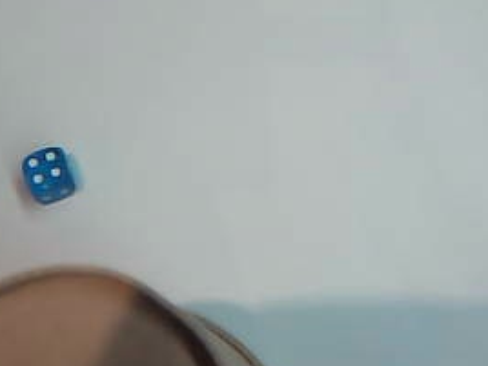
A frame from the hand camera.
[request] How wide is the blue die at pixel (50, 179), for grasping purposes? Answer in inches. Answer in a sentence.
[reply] The blue die at pixel (50, 179) has a width of 0.5 inches.
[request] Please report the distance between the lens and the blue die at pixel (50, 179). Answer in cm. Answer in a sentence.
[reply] Seen from the camera, the blue die at pixel (50, 179) lies at a depth of 21.8 centimetres.
